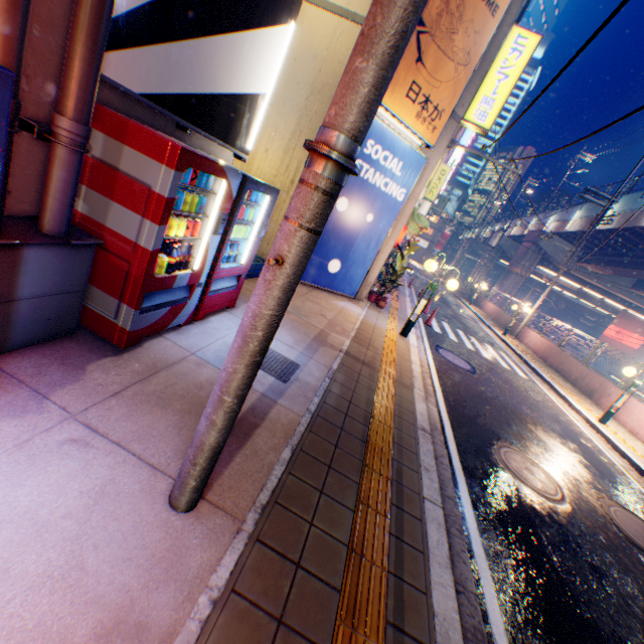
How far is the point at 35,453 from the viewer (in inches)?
82.6

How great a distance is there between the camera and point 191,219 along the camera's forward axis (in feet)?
11.7

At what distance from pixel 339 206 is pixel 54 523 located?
7926 millimetres

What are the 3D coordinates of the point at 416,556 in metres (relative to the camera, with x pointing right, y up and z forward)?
(0.79, -1.97, 2.70)

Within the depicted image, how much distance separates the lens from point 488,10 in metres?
7.52

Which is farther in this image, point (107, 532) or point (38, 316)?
point (38, 316)

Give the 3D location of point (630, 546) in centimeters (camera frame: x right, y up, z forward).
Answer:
(462, -337, 483)

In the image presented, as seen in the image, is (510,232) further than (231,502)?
Yes

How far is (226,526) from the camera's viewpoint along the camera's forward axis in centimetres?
223

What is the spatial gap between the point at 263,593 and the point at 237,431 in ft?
4.37

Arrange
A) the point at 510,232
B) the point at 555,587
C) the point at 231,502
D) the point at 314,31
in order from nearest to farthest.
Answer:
the point at 231,502 < the point at 555,587 < the point at 314,31 < the point at 510,232

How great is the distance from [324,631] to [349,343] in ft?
16.0

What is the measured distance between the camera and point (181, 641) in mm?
1623

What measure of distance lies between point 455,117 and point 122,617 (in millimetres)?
11089

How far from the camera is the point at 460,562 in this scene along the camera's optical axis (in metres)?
3.11

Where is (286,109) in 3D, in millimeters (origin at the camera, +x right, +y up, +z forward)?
(-821, 4892, 7402)

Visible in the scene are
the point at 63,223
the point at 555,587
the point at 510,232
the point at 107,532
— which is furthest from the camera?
the point at 510,232

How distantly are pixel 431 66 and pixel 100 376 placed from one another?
363 inches

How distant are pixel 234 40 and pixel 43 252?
9.89 ft

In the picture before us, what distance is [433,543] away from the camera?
2.91 metres

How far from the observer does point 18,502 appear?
183 centimetres

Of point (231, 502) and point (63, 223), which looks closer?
point (231, 502)

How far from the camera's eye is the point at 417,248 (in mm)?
10430
